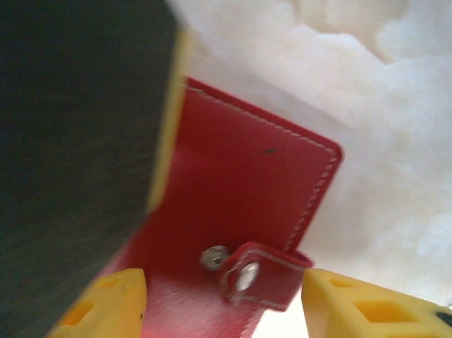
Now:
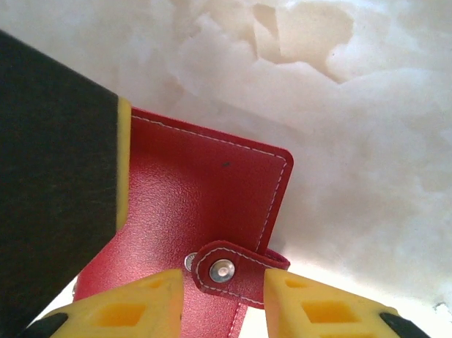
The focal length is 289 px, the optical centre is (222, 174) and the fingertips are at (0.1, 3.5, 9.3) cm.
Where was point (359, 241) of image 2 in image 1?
[381, 237]
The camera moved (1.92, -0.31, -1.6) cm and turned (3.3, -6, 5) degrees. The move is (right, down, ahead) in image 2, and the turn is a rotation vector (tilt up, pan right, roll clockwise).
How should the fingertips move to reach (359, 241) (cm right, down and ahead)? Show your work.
Same point in image 1: (381, 237)
Lens distortion: small
With the camera's turn undone = (381, 237) rotated by (-3.3, 6, -5) degrees = (432, 243)
Disparity in x = 432 - 359 = 73 px
Pixels from centre = 432 - 222 = 210 px
Depth = (focal length * move right - pixels from centre * move ahead) / disparity = (289 * 1.92 - 210 * (-1.6)) / 73 = (554.88 - (-336)) / 73 = 890.88 / 73 = 12.2 cm
Right of the camera = (x - centre x) * depth / focal length = (359 - 222) * 12.2 / 289 = 5.8 cm
Down from the camera = (y - centre y) * depth / focal length = (241 - 174) * 12.2 / 289 = 2.8 cm
From the fingertips = (right, down, depth) - fingertips = (5.8, 2.8, 12.2) - (0.1, 3.5, 9.3) = (5.7, -0.7, 2.9) cm
Between the fingers? no
